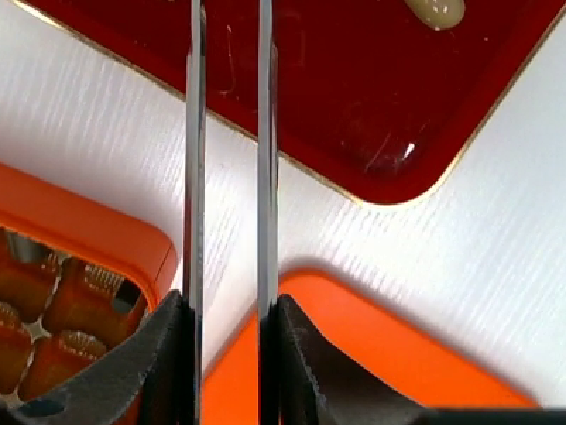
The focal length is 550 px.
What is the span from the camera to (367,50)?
260 millimetres

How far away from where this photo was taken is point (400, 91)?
26.6 cm

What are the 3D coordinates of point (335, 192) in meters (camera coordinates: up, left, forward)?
(0.010, -0.026, 0.279)

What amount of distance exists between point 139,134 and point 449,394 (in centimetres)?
22.1

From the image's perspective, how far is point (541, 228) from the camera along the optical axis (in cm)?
28.9

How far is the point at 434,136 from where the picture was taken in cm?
27.1

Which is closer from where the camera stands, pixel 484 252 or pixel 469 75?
pixel 469 75

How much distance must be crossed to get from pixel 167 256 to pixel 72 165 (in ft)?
0.215

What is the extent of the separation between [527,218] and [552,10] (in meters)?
0.098

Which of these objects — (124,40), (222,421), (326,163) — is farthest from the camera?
(222,421)

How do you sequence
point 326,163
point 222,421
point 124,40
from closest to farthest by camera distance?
point 124,40 → point 326,163 → point 222,421

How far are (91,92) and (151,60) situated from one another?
3.4 centimetres

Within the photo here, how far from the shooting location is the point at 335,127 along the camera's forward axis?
0.269m

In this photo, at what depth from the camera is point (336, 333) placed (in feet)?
0.985

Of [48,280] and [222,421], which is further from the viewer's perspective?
[222,421]

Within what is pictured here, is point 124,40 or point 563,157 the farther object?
point 563,157

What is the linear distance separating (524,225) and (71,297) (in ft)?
0.755

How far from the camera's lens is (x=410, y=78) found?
264 mm

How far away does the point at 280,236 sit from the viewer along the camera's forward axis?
0.284 meters

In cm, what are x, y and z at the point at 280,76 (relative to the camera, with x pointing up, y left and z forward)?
(6.3, 0.2, 26.2)

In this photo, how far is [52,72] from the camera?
0.839 feet

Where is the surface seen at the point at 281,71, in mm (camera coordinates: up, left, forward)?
(65, 1, 261)

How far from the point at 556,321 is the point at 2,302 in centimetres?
28.4
